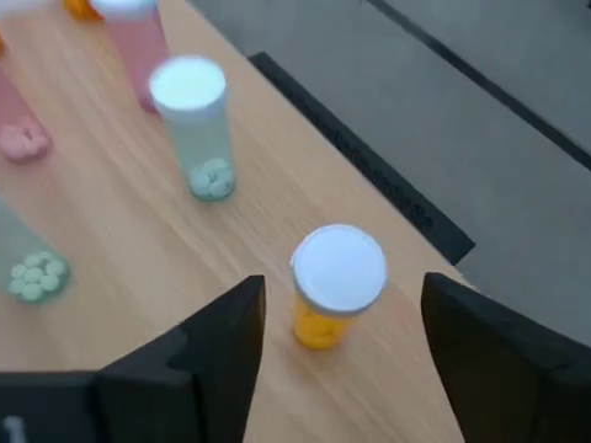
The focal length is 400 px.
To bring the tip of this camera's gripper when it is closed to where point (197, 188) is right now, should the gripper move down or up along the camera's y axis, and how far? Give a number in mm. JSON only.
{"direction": "up", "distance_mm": 34}

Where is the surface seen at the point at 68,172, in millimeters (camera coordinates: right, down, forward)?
(-109, -23, 194)

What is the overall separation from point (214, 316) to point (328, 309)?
3.6 cm

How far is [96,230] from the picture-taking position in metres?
0.18

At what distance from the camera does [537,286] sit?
118.7 centimetres

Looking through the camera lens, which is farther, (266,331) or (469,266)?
(469,266)

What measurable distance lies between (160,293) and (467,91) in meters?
1.76

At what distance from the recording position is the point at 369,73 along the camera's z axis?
167.0cm

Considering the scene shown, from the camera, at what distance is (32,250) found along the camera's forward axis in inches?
5.73

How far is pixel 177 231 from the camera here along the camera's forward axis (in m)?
0.18

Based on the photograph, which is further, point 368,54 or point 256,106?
point 368,54

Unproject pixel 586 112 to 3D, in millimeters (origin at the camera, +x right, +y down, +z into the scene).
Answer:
(1229, -460, 1631)

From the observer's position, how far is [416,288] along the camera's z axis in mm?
172

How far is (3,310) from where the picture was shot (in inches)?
6.33

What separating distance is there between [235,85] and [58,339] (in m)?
0.15

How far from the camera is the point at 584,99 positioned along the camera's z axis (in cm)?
166.7

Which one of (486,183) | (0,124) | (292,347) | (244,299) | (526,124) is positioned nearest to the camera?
(244,299)

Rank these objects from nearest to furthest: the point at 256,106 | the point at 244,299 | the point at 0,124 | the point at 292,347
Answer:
the point at 244,299, the point at 292,347, the point at 0,124, the point at 256,106

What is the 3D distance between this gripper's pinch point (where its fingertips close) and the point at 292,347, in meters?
0.06

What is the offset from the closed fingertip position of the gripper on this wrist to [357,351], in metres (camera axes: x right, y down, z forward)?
(0.011, 0.033, 0.050)

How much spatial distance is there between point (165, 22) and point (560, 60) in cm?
209.8

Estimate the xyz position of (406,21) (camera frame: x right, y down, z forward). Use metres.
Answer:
(0.528, -0.946, 1.867)

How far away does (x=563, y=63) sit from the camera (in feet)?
5.83

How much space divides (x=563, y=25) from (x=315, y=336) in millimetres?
2428

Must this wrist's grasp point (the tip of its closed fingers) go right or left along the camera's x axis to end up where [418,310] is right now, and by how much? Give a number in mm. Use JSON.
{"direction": "right", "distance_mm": 38}

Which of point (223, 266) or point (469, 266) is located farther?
point (469, 266)

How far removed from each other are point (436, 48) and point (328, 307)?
1.98 metres
